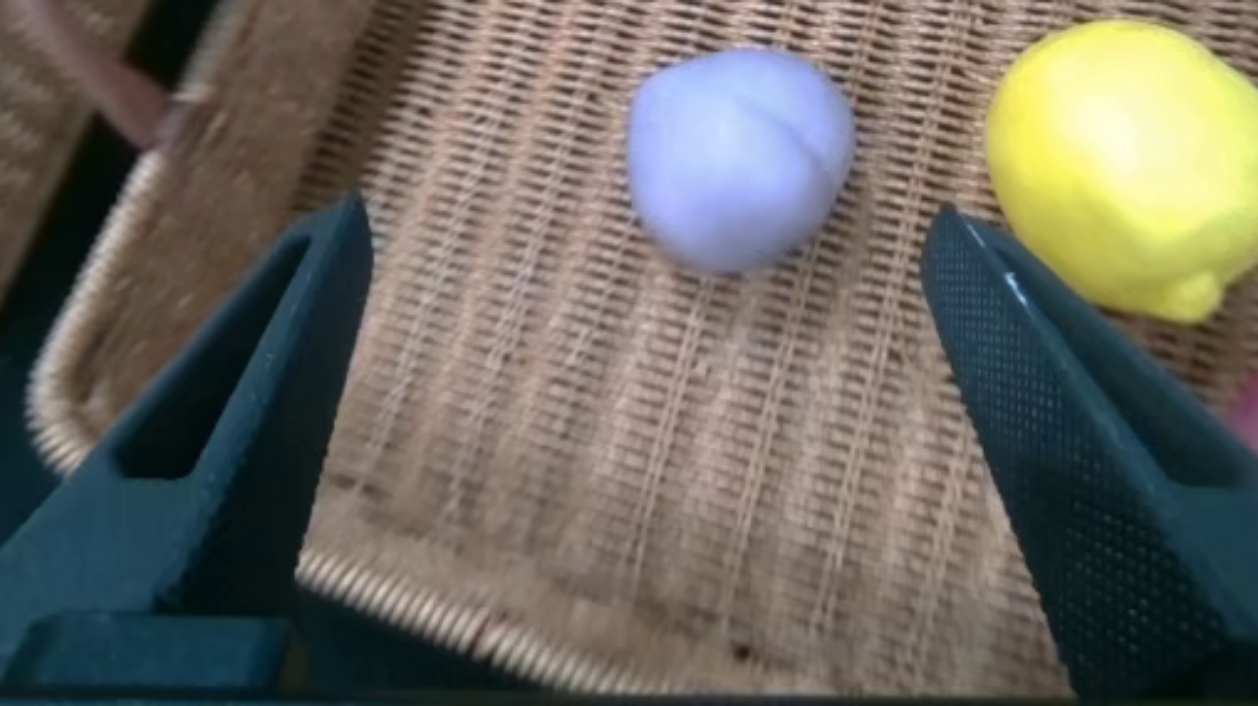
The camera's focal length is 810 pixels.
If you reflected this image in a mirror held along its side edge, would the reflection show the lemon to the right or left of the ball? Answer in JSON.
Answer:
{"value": "left"}
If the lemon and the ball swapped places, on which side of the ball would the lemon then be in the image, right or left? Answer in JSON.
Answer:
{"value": "left"}
